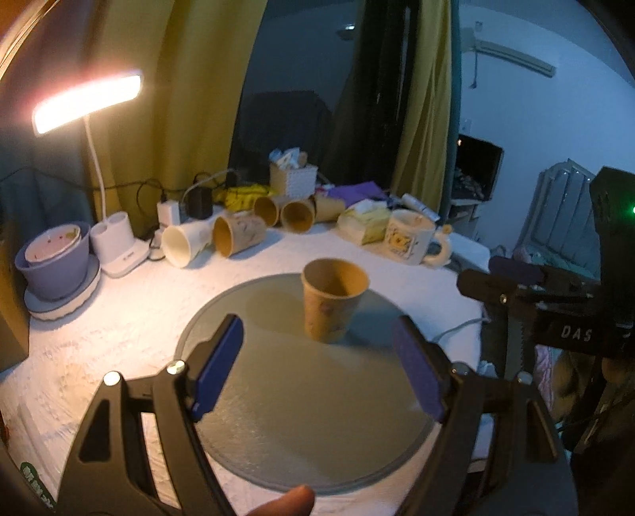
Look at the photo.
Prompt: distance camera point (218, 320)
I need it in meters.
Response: The camera is 0.286 m from point (218, 320).

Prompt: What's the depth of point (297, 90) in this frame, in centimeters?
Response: 78.2 cm, roughly.

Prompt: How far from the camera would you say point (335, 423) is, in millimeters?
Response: I'd estimate 193 mm.

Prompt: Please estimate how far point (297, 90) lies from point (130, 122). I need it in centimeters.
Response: I get 68.7 cm.

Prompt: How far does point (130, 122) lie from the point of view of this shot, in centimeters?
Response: Depth: 29.0 cm.

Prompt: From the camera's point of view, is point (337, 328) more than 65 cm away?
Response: No.

